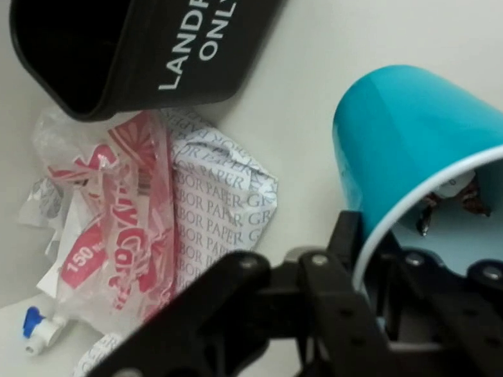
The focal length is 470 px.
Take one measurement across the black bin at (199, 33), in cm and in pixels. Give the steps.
Actual span ≈ 20.6 cm
Edge pixels: (11, 38), (264, 38)
Span in pixels = 264 − 11 = 253 px
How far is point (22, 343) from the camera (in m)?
0.64
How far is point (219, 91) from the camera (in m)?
0.41
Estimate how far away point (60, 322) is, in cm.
60.1
